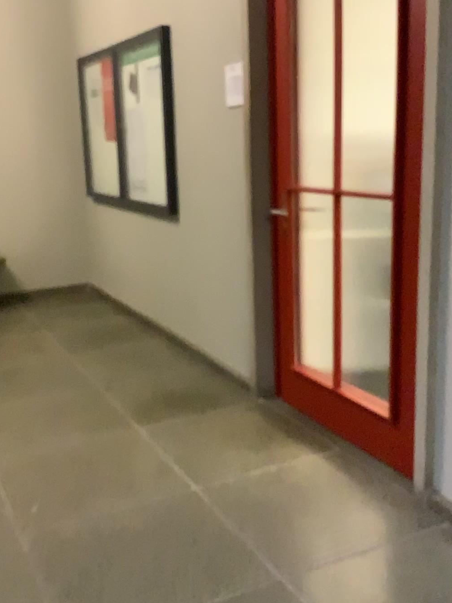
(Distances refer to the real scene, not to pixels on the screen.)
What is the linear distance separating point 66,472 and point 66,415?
663 millimetres

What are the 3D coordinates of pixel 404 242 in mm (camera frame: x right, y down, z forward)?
(624, -207, 2538)

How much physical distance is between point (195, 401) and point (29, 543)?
145 centimetres

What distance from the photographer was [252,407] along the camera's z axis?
12.3ft

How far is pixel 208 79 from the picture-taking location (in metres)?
3.97

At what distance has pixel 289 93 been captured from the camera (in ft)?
11.1

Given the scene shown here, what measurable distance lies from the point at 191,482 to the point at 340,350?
4.72 feet

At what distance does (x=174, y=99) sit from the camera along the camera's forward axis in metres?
4.50

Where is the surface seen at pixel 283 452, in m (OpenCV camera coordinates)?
(0.25, 0.66, 3.21)

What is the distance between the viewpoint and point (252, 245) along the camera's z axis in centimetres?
375

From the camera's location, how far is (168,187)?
4716 millimetres

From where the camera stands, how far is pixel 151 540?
8.37ft

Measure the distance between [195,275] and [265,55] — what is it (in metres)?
1.46

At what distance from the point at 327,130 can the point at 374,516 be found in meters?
1.56

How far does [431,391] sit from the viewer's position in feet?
8.53

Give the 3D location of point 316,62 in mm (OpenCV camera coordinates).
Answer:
(388, -1018, 3088)

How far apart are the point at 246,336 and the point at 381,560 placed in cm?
172

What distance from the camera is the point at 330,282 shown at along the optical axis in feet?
10.2
